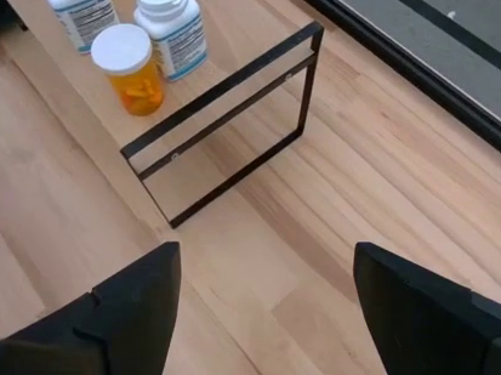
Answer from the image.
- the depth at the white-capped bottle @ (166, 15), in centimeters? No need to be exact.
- Its depth is about 30 centimeters.
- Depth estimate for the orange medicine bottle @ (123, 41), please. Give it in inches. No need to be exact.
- 12 inches or so.
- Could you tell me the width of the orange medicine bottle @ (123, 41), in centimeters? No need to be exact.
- About 4 centimeters across.
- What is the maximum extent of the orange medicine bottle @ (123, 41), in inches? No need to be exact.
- Looks like 3 inches.
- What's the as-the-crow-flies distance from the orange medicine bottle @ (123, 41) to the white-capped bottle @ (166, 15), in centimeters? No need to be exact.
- approx 4 centimeters
